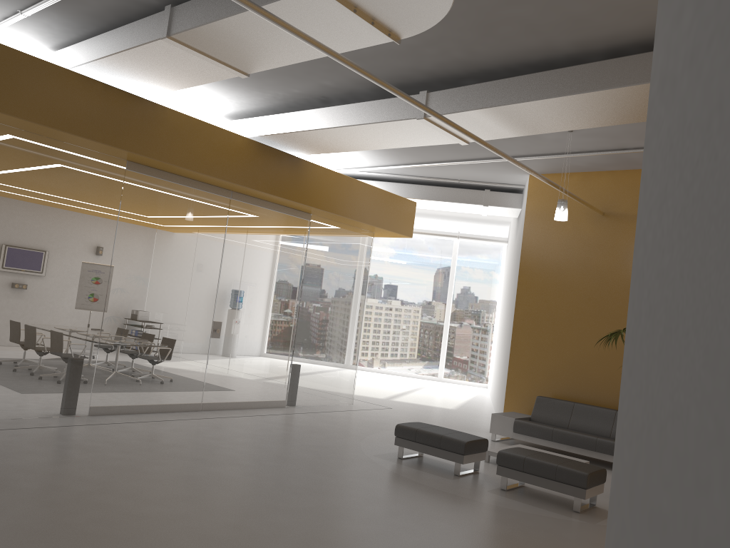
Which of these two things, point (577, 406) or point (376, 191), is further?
point (376, 191)

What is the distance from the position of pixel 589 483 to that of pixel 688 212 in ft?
15.5

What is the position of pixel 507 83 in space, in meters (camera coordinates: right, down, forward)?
(1.49, -1.99, 6.61)

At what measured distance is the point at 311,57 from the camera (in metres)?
6.17

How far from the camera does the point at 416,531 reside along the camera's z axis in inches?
202

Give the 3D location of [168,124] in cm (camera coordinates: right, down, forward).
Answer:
(-250, -190, 804)

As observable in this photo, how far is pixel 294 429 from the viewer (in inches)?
344

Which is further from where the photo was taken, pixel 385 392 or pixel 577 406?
pixel 385 392

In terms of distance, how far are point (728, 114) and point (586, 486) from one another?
5063 mm

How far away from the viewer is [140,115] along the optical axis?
7.74 meters

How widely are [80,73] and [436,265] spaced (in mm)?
13256

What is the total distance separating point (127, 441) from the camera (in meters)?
6.90

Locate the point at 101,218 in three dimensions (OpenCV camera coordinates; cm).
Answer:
(-331, -69, 795)

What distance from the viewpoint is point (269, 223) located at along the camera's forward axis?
33.1ft

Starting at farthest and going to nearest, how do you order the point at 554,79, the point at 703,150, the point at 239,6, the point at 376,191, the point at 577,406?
the point at 376,191
the point at 577,406
the point at 554,79
the point at 239,6
the point at 703,150

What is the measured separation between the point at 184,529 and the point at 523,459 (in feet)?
12.0

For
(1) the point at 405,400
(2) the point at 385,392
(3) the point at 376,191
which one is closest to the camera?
(3) the point at 376,191

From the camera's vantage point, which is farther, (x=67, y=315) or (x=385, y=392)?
(x=385, y=392)

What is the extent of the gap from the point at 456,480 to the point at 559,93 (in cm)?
424

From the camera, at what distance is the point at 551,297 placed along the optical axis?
10.6 metres

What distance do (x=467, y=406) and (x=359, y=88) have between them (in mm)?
8182

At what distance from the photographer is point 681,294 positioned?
2267 mm

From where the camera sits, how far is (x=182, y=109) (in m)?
9.61
